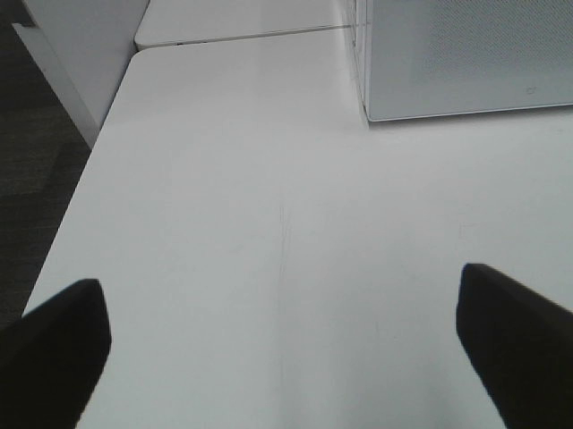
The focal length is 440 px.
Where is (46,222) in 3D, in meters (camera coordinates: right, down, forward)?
(-0.811, 0.095, 1.514)

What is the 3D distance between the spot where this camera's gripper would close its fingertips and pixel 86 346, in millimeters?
50

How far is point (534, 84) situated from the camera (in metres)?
0.491

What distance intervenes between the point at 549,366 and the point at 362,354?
0.297 meters

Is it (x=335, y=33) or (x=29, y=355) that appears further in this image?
(x=335, y=33)

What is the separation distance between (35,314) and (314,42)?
2.135 feet

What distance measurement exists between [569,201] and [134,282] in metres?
0.435

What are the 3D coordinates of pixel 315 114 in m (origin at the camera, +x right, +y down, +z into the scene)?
(0.040, -0.104, 0.573)

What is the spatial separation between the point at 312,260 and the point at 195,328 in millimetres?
125

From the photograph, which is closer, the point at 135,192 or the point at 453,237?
the point at 453,237

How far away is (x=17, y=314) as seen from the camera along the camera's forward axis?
1.286 metres

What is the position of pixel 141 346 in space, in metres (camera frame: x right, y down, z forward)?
(-0.128, 0.135, 0.395)

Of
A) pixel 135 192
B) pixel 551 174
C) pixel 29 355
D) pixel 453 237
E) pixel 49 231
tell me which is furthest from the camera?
pixel 49 231

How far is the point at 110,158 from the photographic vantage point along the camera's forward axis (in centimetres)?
56.7

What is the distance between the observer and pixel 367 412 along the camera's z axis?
336 mm

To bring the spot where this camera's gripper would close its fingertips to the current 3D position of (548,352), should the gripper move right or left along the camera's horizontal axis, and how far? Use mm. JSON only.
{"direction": "right", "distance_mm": 50}

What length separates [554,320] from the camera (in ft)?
0.289

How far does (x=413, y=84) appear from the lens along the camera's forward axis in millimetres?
487

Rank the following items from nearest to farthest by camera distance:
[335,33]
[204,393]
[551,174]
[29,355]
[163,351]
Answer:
[29,355] → [204,393] → [163,351] → [551,174] → [335,33]

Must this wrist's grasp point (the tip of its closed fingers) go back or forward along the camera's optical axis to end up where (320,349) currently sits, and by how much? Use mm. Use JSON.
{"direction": "forward", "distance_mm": 251}

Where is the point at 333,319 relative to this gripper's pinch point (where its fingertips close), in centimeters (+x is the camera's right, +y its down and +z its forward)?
(4.3, 7.8, 26.7)

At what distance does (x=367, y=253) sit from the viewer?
0.427 m

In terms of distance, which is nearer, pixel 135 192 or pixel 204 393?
pixel 204 393

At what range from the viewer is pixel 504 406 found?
10.2cm

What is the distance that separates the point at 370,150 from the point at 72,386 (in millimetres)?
451

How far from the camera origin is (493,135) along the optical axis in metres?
0.508

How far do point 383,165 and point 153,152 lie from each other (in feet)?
0.942
